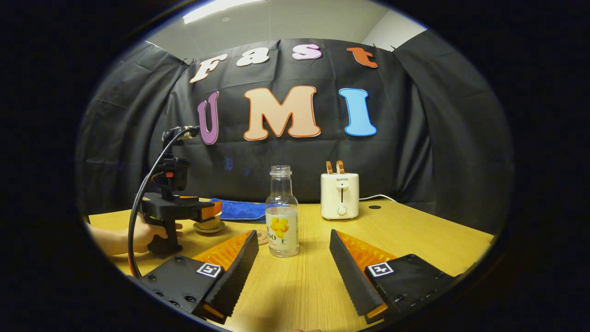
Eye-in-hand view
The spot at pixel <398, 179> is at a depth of 61 centimetres.
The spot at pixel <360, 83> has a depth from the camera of 62 centimetres.
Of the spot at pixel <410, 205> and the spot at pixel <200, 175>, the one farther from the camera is the spot at pixel <200, 175>.
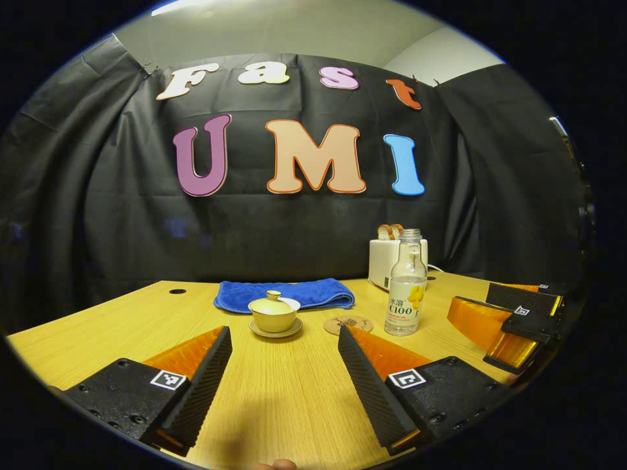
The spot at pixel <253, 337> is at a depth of 30 centimetres.
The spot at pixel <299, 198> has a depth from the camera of 68 centimetres.
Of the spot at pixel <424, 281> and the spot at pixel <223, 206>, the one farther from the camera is the spot at pixel <223, 206>.
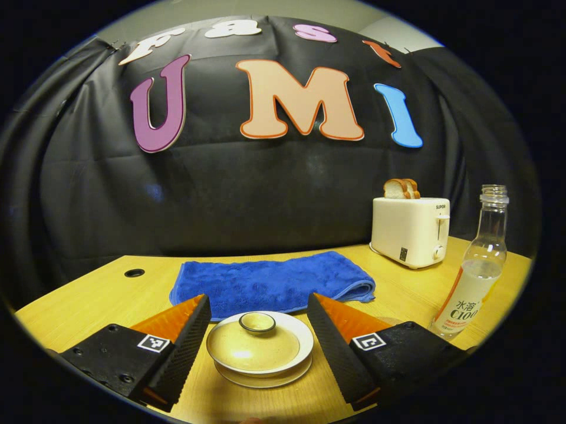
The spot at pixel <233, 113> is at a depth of 41 centimetres.
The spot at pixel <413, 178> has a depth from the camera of 52 centimetres.
